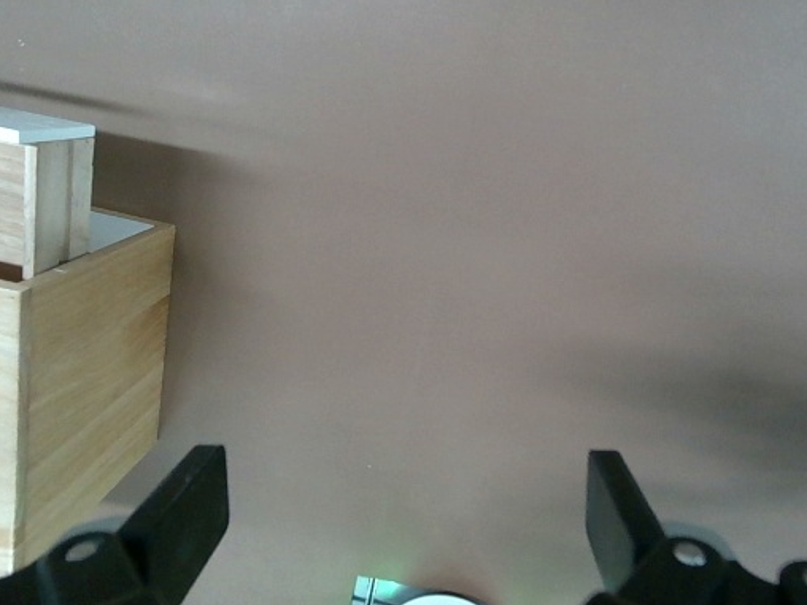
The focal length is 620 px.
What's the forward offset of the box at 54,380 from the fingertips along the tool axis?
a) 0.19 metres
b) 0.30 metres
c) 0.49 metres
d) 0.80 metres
b) 0.30 metres
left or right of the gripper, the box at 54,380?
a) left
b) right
a) left
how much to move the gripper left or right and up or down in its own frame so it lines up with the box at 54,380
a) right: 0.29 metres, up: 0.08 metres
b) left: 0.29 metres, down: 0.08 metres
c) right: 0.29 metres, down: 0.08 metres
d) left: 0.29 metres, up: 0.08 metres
b) left: 0.29 metres, down: 0.08 metres
